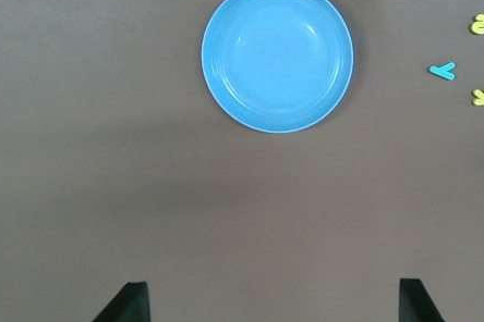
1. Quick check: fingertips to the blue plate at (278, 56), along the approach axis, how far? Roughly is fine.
The axial distance from the jaws to the blue plate at (278, 56) is 0.41 meters.
